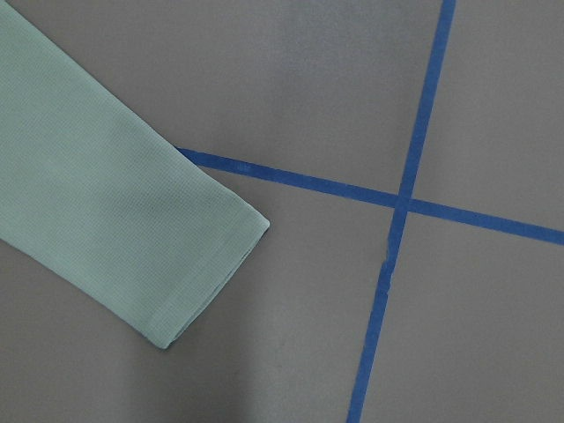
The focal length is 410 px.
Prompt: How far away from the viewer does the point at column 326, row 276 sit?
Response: 31 centimetres

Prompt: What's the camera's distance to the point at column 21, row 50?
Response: 30 centimetres

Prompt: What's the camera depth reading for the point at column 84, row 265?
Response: 30 centimetres

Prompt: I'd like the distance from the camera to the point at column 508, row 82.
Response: 30 centimetres

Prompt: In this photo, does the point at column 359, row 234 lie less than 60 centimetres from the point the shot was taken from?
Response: Yes

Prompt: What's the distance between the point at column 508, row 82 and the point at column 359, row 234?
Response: 16 centimetres

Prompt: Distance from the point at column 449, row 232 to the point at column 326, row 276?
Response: 10 centimetres

